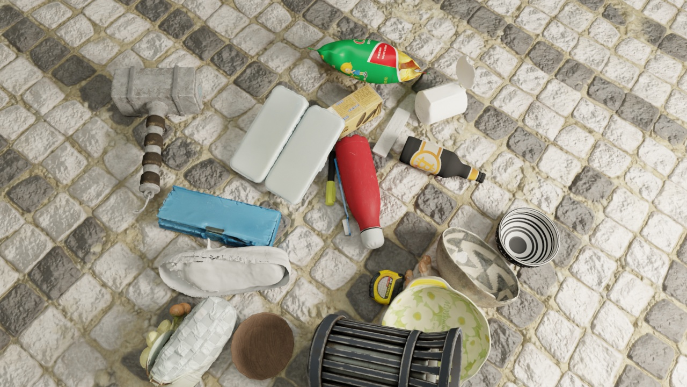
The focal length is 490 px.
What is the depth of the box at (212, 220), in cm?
97.8
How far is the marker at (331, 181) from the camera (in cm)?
104.3
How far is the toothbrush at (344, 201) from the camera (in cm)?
102.0
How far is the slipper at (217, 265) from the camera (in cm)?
93.0
